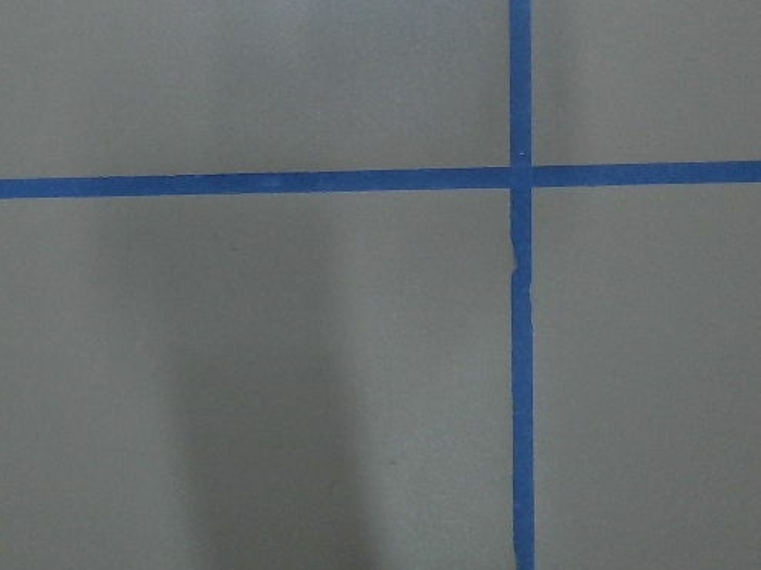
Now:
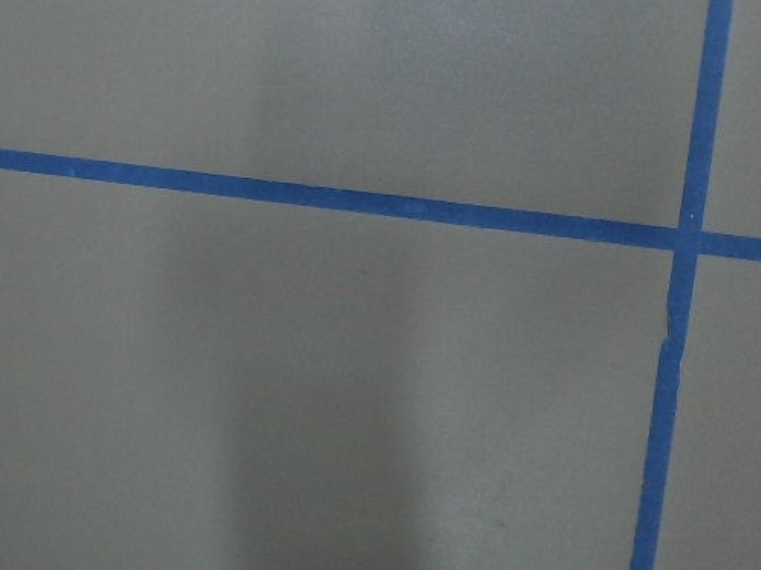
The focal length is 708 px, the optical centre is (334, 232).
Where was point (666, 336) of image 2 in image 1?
[514, 267]
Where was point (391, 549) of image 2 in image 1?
[295, 502]
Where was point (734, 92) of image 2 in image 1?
[543, 33]
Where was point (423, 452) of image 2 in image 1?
[311, 409]
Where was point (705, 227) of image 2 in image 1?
[533, 162]
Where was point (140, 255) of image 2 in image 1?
[20, 264]
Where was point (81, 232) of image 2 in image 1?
out of view
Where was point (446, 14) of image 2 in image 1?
out of view
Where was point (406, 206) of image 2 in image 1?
[262, 182]
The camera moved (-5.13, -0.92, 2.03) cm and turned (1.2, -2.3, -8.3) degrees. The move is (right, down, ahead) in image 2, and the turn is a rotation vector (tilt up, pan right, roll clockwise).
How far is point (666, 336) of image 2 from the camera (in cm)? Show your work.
Same point in image 1: (514, 267)
Lens distortion: small
Without the rotation = (514, 267) rotated by (-1.2, 2.3, 8.3) degrees = (537, 310)
Parallax in x = 537 - 666 = -129 px
Pixels from centre = 537 - 334 = 203 px
Depth = (focal length × move right - pixels from centre × move ahead) / parallax = (708 × (-5.13) - 203 × 2.03) / (-129) = (-3632.04 - 412.09) / (-129) = -4044.13 / (-129) = 31.3 cm
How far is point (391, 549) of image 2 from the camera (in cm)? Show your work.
Same point in image 1: (295, 502)
Lens distortion: small
Without the rotation = (295, 502) rotated by (-1.2, 2.3, 8.3) degrees = (283, 512)
Parallax in x = 283 - 391 = -108 px
Pixels from centre = 283 - 334 = -51 px
Depth = (focal length × move right - pixels from centre × move ahead) / parallax = (708 × (-5.13) - (-51) × 2.03) / (-108) = (-3632.04 - (-103.53)) / (-108) = -3528.51 / (-108) = 32.7 cm
